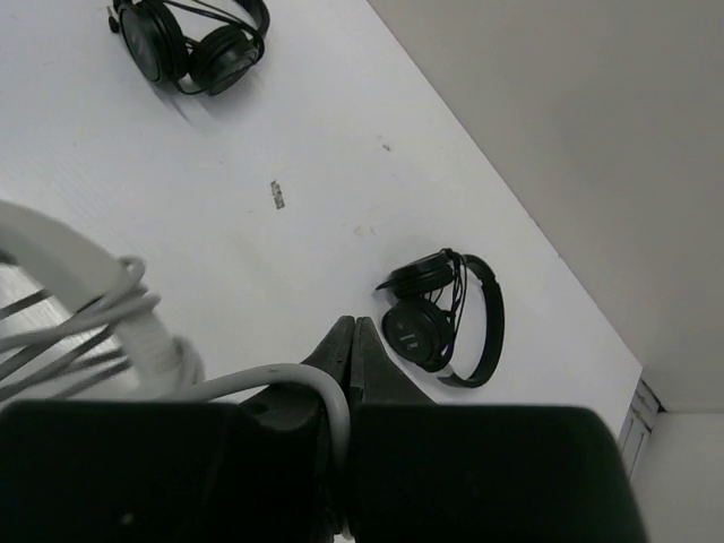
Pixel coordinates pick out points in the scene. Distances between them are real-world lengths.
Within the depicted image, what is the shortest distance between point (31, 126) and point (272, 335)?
268mm

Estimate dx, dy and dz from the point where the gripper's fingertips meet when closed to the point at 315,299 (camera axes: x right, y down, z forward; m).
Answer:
(-0.052, 0.012, 0.303)

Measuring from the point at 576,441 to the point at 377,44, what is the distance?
649 millimetres

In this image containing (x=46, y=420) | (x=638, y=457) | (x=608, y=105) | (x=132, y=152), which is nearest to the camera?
(x=46, y=420)

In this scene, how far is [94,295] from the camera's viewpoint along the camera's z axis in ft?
0.509

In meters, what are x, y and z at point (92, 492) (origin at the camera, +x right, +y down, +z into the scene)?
(-0.019, 0.015, 0.030)

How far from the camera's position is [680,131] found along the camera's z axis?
477 mm

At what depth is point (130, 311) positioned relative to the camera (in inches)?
6.24

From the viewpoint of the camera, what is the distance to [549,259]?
661 mm

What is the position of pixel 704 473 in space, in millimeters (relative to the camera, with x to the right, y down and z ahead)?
(463, 286, 612)

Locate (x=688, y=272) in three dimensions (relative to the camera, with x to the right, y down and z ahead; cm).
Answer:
(40.7, 0.5, 56.6)

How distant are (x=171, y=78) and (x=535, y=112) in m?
0.426

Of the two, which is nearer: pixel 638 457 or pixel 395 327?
pixel 395 327

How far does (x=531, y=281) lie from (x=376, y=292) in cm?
25.9

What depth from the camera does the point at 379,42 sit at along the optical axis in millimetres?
602

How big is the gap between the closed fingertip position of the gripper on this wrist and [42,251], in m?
0.122

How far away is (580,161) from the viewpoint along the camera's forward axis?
0.566m

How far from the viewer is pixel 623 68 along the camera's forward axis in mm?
474

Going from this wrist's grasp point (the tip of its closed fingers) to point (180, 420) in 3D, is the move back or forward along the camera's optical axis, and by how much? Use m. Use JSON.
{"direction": "back", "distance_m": 0.116}

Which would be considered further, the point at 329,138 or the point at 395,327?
the point at 329,138

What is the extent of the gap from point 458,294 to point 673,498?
457 mm

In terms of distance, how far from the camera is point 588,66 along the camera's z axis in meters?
0.494

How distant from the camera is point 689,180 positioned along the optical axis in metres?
0.500

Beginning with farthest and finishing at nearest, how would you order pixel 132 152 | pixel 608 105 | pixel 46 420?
pixel 608 105 → pixel 132 152 → pixel 46 420

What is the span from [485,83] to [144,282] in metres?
0.475

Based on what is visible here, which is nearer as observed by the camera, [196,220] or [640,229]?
[196,220]

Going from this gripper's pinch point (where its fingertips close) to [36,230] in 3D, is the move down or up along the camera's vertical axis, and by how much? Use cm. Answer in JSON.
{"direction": "up", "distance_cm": 3.4}
